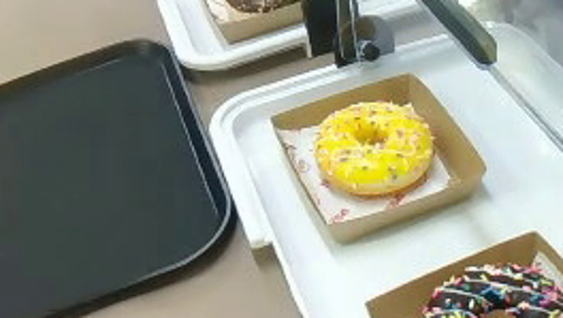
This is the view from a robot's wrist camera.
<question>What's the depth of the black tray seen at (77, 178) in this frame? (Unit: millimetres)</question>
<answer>~640 mm</answer>
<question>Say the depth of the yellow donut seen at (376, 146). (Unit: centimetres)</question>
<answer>~59.2 cm</answer>
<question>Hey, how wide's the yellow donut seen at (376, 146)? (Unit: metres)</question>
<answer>~0.089 m</answer>
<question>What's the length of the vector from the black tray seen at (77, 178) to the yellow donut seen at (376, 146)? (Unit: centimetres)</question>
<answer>~27.2 cm</answer>
